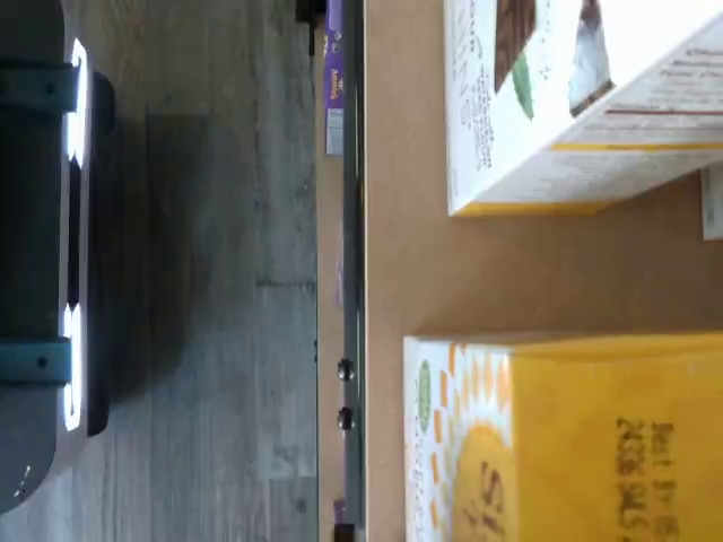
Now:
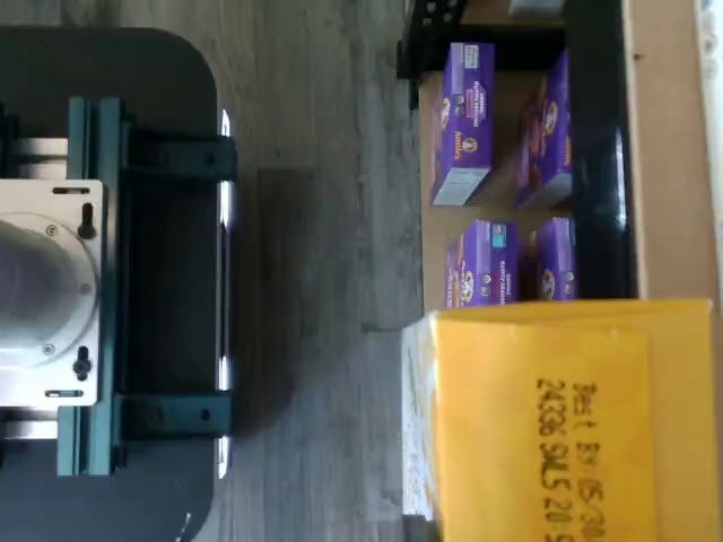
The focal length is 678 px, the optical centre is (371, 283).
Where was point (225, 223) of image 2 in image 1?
[77, 158]
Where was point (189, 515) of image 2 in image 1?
[28, 468]
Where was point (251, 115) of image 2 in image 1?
[139, 56]
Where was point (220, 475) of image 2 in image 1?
[69, 429]
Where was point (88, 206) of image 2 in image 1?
out of view
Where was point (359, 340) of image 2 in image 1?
[254, 295]
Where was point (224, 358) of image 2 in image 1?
[76, 305]
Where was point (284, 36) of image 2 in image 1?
out of view
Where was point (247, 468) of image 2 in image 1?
[134, 428]
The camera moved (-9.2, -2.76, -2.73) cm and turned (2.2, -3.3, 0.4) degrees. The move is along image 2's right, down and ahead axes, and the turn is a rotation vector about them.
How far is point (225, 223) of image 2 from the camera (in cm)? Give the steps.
Match in image 1: (77, 158)
Lens distortion: small
Corrected for the turn = (77, 158) rotated by (-2.2, 3.3, -0.4) degrees = (123, 189)
Parallax in x = 123 - 225 = -102 px
Pixels from centre = 123 - 371 = -248 px
Depth = (focal length · move right - pixels from centre · move ahead) / parallax = (678 · (-9.2) - (-248) · (-2.73)) / (-102) = (-6237.6 - 677.04) / (-102) = -6914.64 / (-102) = 67.8 cm
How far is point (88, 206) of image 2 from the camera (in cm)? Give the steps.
Match in image 1: out of view, so can't triangulate
Estimated depth ≈ 58.1 cm
